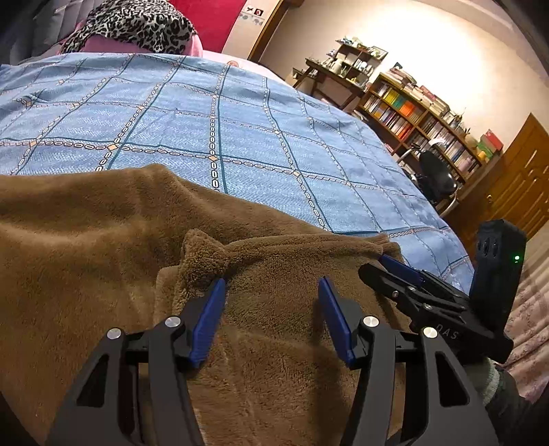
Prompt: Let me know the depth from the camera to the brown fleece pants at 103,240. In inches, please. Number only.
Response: 4.4

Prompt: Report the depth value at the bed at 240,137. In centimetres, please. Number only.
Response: 30.8

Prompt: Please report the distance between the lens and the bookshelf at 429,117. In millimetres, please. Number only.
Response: 1520

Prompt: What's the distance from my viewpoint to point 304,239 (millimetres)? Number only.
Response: 147

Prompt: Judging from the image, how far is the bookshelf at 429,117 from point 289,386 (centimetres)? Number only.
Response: 247.9

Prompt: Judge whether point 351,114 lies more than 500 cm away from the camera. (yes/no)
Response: no

